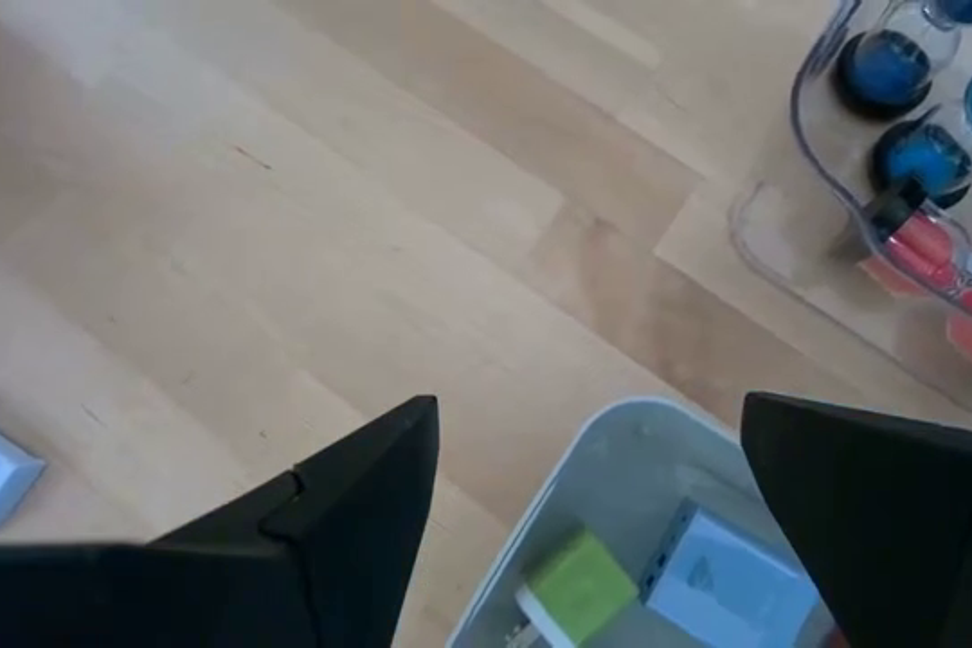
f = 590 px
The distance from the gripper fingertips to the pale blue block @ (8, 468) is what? 28.6 centimetres
